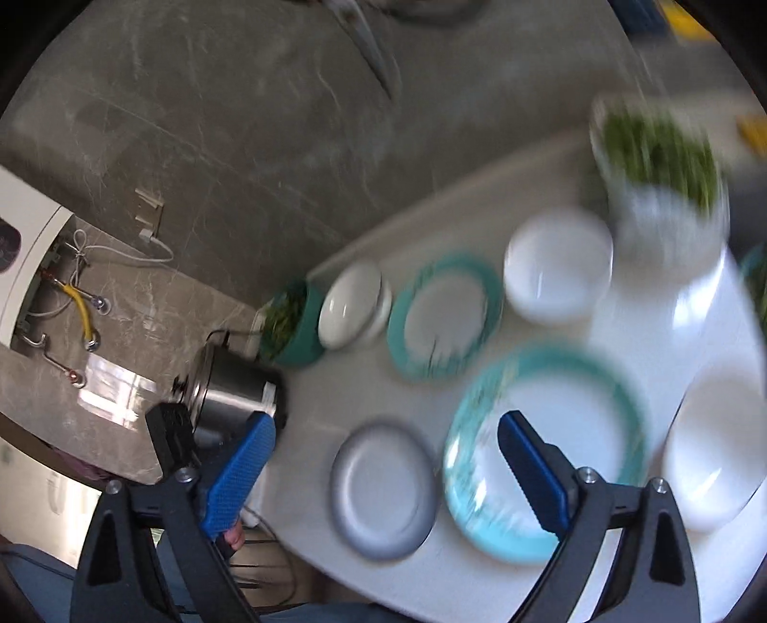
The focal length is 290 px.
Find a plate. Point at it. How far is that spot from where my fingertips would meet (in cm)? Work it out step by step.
Where the fingertips would meet: at (386, 411), depth ≈ 12.9 cm
Plate: at (446, 314), depth ≈ 38.1 cm
Ahead = object depth - fingertip depth = 38.1 - 12.9 = 25.2 cm
Right of the fingertips ≈ 8.0 cm
Down from the fingertips ≈ -5.7 cm
Distance = sqrt(ahead^2 + right^2 + down^2) = sqrt(25.2^2 + 8.0^2 + (-5.7)^2) = 27.0 cm
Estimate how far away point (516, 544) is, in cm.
18.4
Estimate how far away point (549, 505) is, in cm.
6.3
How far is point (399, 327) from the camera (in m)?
0.420
